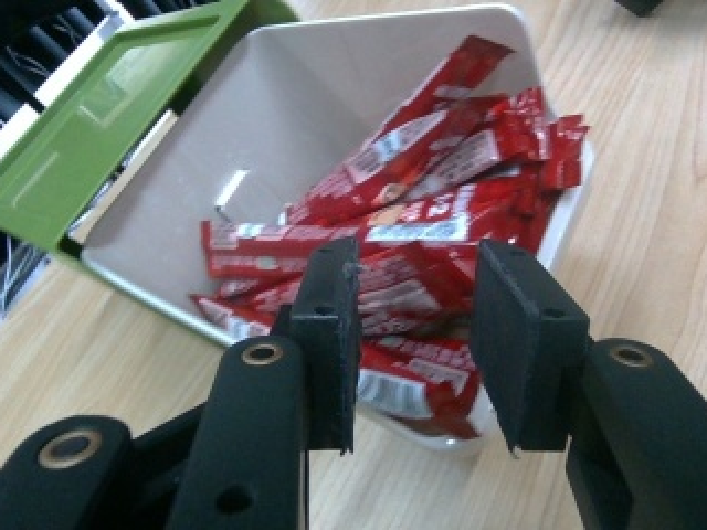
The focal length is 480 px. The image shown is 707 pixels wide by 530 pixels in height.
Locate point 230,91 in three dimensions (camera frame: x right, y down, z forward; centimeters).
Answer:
(-5.7, -8.1, 22.6)

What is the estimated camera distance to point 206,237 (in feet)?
0.73

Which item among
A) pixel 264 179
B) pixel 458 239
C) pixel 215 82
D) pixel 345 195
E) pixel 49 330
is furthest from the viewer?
pixel 49 330

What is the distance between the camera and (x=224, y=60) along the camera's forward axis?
218 millimetres

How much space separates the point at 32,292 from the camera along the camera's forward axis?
43.8 centimetres

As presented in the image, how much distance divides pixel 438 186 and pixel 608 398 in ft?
0.39

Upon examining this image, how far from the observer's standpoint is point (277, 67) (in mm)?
232

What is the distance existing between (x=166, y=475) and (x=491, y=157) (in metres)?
0.14

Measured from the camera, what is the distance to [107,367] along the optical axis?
0.34 meters

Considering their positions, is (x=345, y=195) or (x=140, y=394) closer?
(x=345, y=195)

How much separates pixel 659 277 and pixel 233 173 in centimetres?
19.7

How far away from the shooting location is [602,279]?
20.6cm

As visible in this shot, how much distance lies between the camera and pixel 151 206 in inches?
8.14

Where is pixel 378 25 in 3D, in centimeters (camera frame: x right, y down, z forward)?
(1.0, -9.2, 18.4)

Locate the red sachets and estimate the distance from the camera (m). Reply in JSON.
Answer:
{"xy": [425, 208], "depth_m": 0.162}

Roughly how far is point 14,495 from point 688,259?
22.6cm

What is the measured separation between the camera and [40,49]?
1.67 meters

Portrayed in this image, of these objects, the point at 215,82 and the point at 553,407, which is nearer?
the point at 553,407

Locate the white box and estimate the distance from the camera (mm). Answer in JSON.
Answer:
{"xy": [281, 109], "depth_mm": 246}
